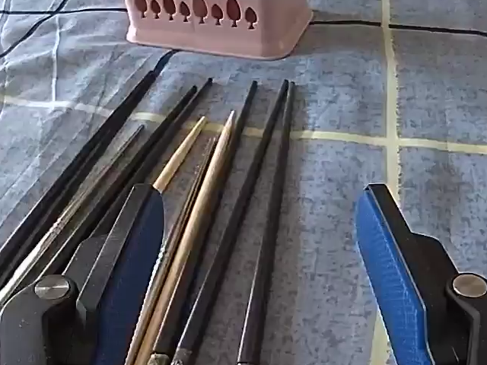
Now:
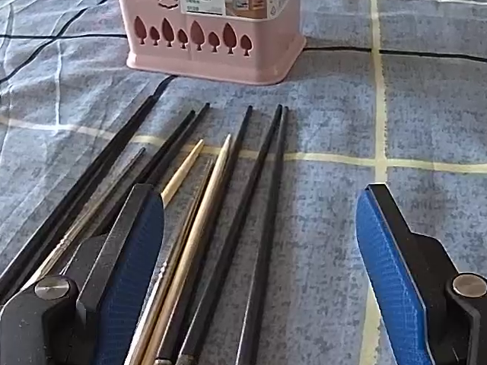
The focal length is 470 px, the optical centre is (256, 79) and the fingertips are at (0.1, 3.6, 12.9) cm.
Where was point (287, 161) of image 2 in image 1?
[294, 139]
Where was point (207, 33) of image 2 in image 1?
[210, 6]
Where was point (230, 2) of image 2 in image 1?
out of view
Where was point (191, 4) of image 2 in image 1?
out of view
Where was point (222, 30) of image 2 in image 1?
[226, 2]
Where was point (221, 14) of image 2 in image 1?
out of view
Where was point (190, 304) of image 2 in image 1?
[190, 293]
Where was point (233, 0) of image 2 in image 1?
out of view
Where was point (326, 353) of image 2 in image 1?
[336, 347]
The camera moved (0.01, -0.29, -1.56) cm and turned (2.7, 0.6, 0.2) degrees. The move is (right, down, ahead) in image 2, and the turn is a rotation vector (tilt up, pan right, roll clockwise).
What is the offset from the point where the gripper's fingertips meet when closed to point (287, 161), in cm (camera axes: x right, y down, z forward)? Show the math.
Same point in image 1: (294, 139)
Lens distortion: small
Without the rotation = (294, 139) rotated by (-2.7, -0.6, -0.2) degrees = (290, 161)
Disparity in x = 290 - 287 = 3 px, too small to triangulate
Depth: about 28.2 cm
Right of the camera = (x - centre x) * depth / focal length = (287 - 256) * 28.2 / 470 = 1.9 cm
Down from the camera = (y - centre y) * depth / focal length = (161 - 79) * 28.2 / 470 = 4.9 cm
From the fingertips = (right, down, depth) - fingertips = (1.9, 4.9, 28.2) - (0.1, 3.6, 12.9) = (1.8, 1.3, 15.3) cm
Would closing now pinch that exact spot? no
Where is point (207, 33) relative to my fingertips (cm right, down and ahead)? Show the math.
Same point in image 1: (210, 6)
Lens distortion: small
Without the rotation = (210, 6) rotated by (-2.7, -0.6, -0.2) degrees = (205, 29)
Disparity in y = 29 - 33 = -4 px, too small to triangulate
Depth: about 36.9 cm
Right of the camera = (x - centre x) * depth / focal length = (207 - 256) * 36.9 / 470 = -3.8 cm
Down from the camera = (y - centre y) * depth / focal length = (33 - 79) * 36.9 / 470 = -3.6 cm
From the fingertips = (right, down, depth) - fingertips = (-3.8, -3.6, 36.9) - (0.1, 3.6, 12.9) = (-3.9, -7.2, 24.0) cm
Would closing now pinch that exact spot? no
